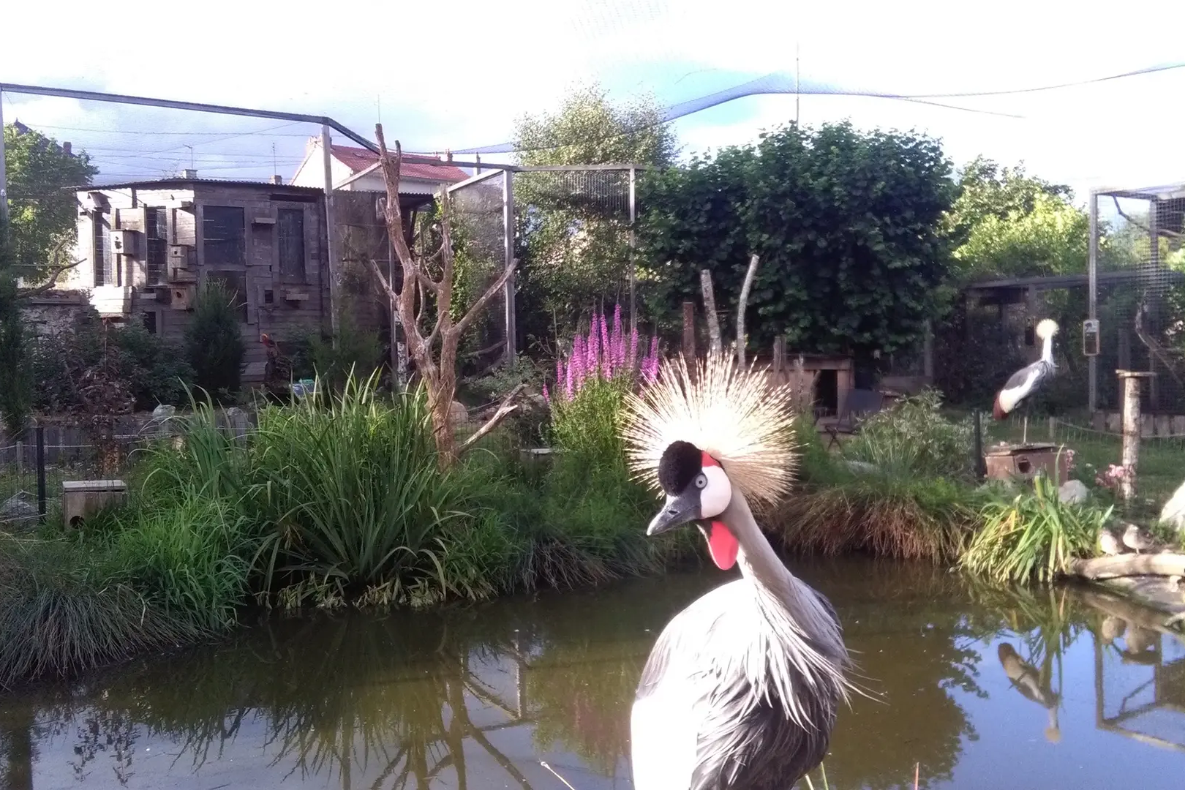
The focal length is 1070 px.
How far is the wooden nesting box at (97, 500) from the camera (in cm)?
615.6
